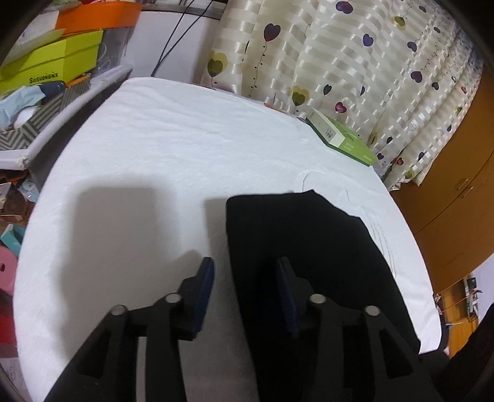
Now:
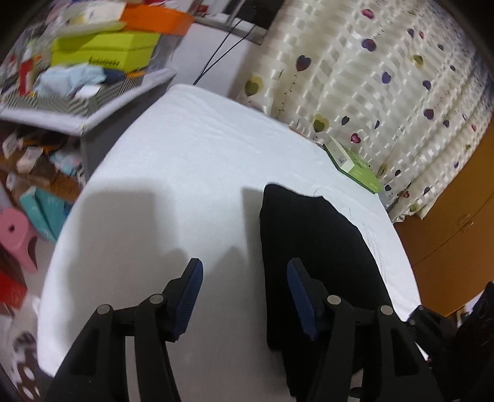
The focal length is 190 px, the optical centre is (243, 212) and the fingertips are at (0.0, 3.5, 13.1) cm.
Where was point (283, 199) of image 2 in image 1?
[258, 208]
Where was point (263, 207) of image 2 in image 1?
[228, 223]
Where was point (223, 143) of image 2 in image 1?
[176, 139]
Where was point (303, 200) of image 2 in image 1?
[287, 199]
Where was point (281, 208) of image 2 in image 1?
[255, 218]
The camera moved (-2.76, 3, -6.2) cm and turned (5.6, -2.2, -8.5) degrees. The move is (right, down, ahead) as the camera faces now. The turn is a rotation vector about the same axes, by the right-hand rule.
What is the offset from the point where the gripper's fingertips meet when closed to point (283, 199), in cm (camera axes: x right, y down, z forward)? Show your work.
In image 1: (258, 208)
Lens distortion: small
With the camera's turn undone = (258, 208) rotated by (-5.6, 2.2, 8.5) degrees = (264, 229)
Shift in y = 229 - 199 = 30 px
Pixels from centre = 229 - 212 = 17 px
Depth = (focal length * move down - pixels from centre * move ahead) / shift = (190 * 3 - 17 * (-6.2)) / 30 = (570 - (-105.4)) / 30 = 675.4 / 30 = 22.5 cm
Right of the camera ~ 4.9 cm
Down from the camera ~ -1.6 cm
Offset = (right, down, depth) - fingertips = (4.9, -1.6, 22.5) - (0.0, 3.5, 13.1) = (4.9, -5.1, 9.4) cm
Between the fingers? no
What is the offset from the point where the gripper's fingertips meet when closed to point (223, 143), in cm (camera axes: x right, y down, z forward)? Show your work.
In image 1: (176, 139)
Lens distortion: too large to triangulate
Estimated depth ~ 27.9 cm
Right of the camera ~ -3.2 cm
Down from the camera ~ -10.7 cm
Offset = (right, down, depth) - fingertips = (-3.2, -10.7, 27.9) - (0.0, 3.5, 13.1) = (-3.2, -14.2, 14.8) cm
Between the fingers? no
